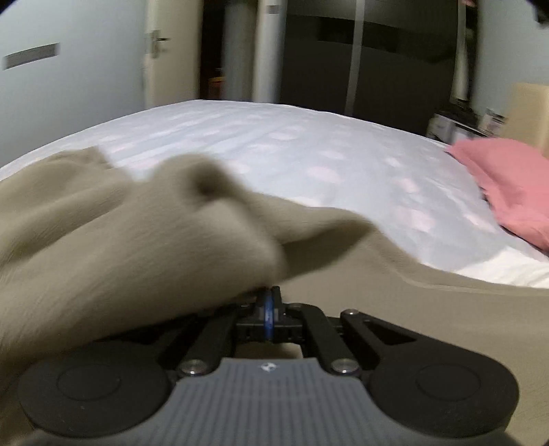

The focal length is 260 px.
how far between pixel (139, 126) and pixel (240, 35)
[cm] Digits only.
300.3
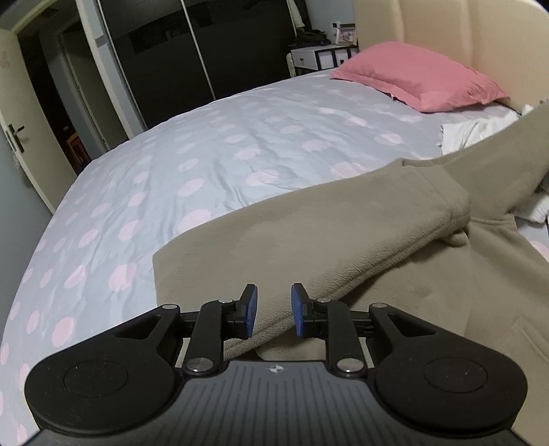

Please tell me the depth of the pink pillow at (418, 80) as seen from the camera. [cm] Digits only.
70.9
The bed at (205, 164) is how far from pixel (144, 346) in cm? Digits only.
66.1
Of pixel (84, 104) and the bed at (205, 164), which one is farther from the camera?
pixel (84, 104)
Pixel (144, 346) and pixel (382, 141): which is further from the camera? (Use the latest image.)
pixel (382, 141)
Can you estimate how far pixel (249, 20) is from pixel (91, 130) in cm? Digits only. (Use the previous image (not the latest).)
314.2
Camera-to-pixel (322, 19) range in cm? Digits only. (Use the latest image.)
164.7
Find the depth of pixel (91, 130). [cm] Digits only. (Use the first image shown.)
79.3
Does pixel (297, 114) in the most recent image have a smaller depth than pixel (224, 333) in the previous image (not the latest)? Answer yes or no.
No.
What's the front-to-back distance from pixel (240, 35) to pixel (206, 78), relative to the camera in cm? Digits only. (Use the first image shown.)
52.1
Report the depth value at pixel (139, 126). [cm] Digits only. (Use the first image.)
77.1
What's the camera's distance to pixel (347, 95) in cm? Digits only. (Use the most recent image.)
90.0
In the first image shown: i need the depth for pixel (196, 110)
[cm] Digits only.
101.8
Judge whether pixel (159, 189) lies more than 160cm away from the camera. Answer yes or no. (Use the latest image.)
No.
